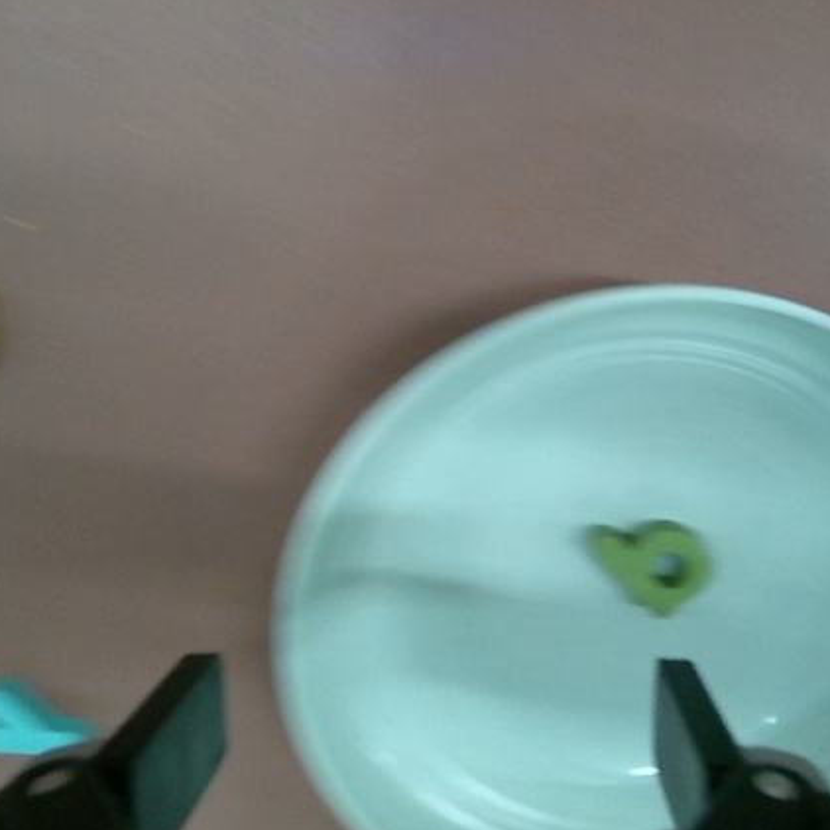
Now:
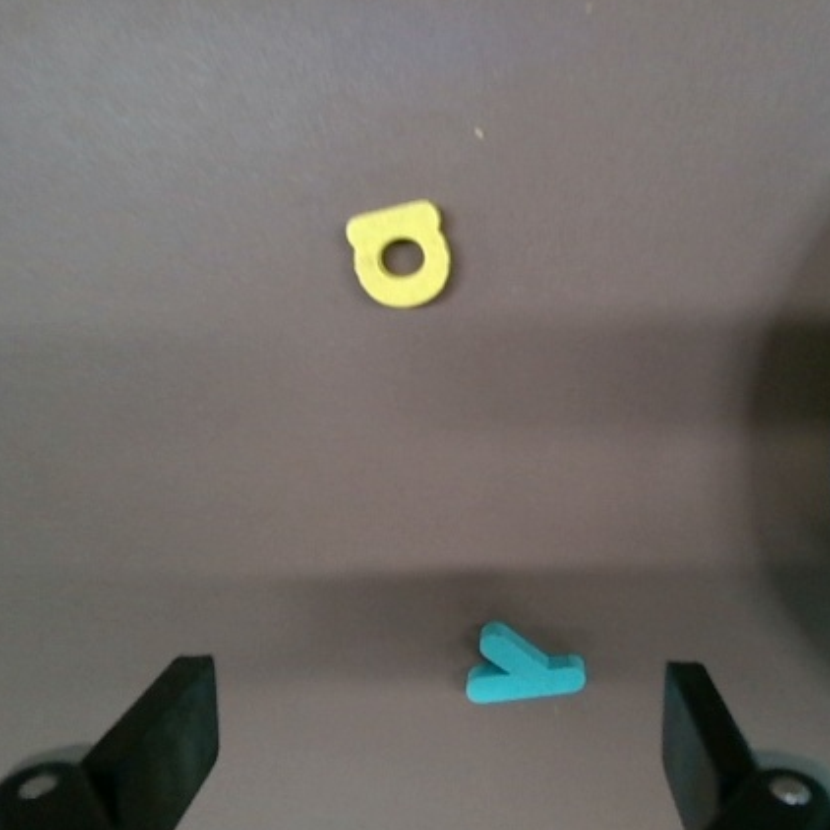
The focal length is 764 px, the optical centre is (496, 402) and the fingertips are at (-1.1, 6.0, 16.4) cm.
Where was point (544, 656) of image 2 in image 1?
[51, 716]
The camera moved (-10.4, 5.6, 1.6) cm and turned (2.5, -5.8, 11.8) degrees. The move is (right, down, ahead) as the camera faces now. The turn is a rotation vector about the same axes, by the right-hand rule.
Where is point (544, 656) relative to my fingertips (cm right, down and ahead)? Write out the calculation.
In image 1: (51, 716)
Lens distortion: small
Corrected for the turn = (51, 716) rotated by (-2.5, 5.8, -11.8) degrees = (214, 815)
Parallax in x = 214 - 544 = -330 px
Pixels from centre = 214 - 496 = -282 px
Depth = (focal length × move right - pixels from centre × move ahead) / parallax = (764 × (-10.4) - (-282) × 1.6) / (-330) = (-7945.6 - (-451.2)) / (-330) = -7494.4 / (-330) = 22.7 cm
Right of the camera = (x - centre x) × depth / focal length = (544 - 496) × 22.7 / 764 = 1.4 cm
Down from the camera = (y - centre y) × depth / focal length = (656 - 402) × 22.7 / 764 = 7.5 cm
Offset = (right, down, depth) - fingertips = (1.4, 7.5, 22.7) - (-1.1, 6.0, 16.4) = (2.5, 1.5, 6.3) cm
Between the fingers? no
